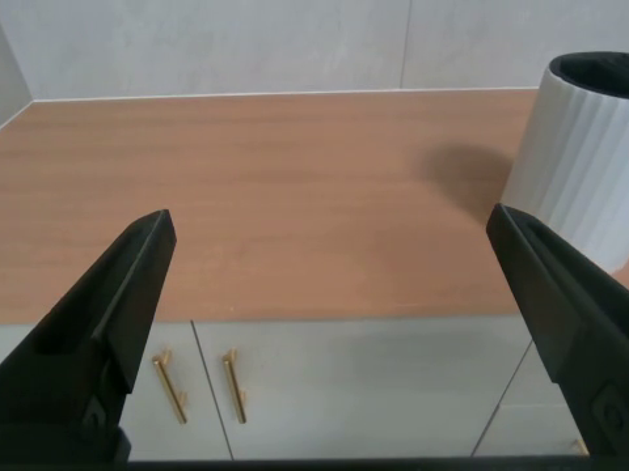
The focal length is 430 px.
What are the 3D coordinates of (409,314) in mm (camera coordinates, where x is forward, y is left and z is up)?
(447, -98, -82)

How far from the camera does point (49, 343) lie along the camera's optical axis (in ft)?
0.26

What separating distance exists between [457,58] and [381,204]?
1.604ft

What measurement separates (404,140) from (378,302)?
0.38m

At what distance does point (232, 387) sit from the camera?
1.671 feet

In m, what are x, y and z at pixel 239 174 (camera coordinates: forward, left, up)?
(0.646, 0.115, 0.092)

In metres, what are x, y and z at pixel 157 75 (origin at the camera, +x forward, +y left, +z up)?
(0.877, 0.325, 0.333)

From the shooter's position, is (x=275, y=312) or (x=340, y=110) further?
(x=340, y=110)

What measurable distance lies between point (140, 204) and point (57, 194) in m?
0.14

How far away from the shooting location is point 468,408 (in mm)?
628

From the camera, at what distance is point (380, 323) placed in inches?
18.64

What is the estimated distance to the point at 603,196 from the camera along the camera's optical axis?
422 millimetres

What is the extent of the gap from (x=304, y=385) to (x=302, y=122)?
47.2cm

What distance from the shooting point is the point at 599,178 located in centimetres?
41.3

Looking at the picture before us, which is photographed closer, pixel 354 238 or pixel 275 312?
pixel 275 312

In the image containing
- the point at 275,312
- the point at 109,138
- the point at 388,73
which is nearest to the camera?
the point at 275,312

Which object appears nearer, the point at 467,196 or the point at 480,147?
the point at 467,196

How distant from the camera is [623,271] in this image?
0.48 meters

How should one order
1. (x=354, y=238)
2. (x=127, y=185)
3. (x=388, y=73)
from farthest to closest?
(x=388, y=73) > (x=127, y=185) > (x=354, y=238)

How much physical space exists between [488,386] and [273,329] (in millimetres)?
324

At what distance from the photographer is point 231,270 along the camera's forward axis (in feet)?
1.58

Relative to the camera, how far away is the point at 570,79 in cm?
40.5

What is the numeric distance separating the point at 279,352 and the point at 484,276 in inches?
9.75
